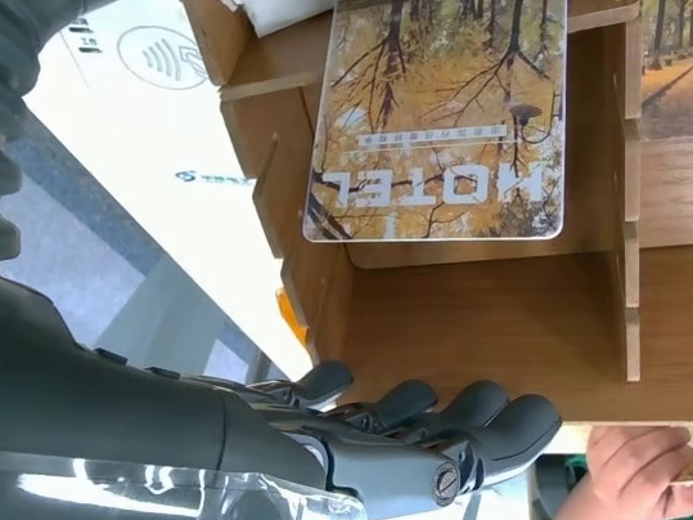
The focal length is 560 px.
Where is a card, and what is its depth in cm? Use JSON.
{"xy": [439, 147], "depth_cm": 11.4}
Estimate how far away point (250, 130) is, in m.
0.150
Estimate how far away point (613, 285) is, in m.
0.180
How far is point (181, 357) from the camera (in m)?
1.347
